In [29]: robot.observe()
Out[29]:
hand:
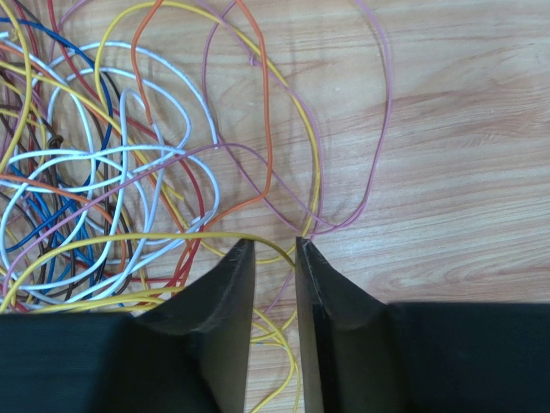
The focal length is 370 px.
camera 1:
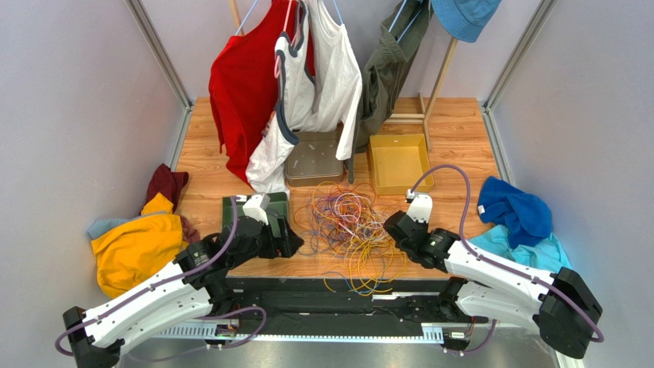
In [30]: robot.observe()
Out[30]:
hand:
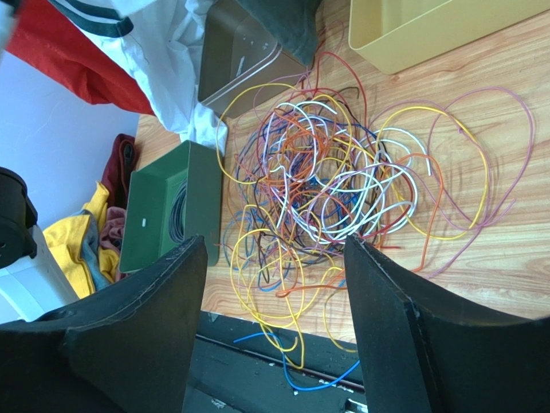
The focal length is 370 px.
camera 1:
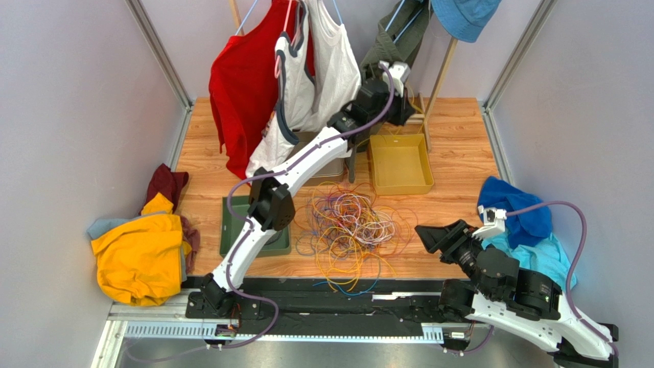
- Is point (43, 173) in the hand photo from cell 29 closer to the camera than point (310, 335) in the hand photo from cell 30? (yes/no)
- yes
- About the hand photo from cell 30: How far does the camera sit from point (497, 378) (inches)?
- 2.0in
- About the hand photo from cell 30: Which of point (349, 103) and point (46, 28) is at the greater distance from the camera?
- point (46, 28)
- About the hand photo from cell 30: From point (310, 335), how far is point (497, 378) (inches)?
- 14.0in
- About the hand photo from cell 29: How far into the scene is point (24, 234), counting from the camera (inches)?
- 7.4in
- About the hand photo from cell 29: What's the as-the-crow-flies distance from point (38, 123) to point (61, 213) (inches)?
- 1.7in
